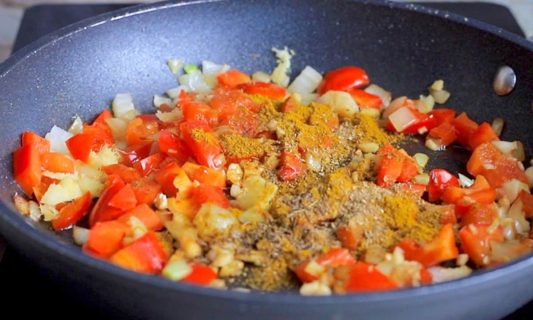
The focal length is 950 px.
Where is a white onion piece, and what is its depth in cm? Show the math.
Location: (339, 103)
Edge pixels: (320, 95), (359, 110)
Size in the image = √((359 − 320)² + (110 − 95)²) = 42 px
True size ≈ 2.2 cm
Distance = focal length × true size ÷ size in the image = 950 × 2.2 ÷ 42 = 49.8 cm
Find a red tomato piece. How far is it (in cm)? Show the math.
Location: (142, 255)
Edge pixels: (109, 260), (165, 251)
Size in the image = √((165 − 109)² + (260 − 251)²) = 57 px
True size ≈ 2.4 cm
Distance = focal length × true size ÷ size in the image = 950 × 2.4 ÷ 57 = 40.0 cm
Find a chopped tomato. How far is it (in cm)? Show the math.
Location: (432, 248)
Edge pixels: (404, 255), (455, 242)
Size in the image = √((455 − 404)² + (255 − 242)²) = 53 px
True size ≈ 2.2 cm
Distance = focal length × true size ÷ size in the image = 950 × 2.2 ÷ 53 = 39.4 cm
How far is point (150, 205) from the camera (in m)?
0.447
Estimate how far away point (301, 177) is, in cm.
45.9
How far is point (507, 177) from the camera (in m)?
0.474
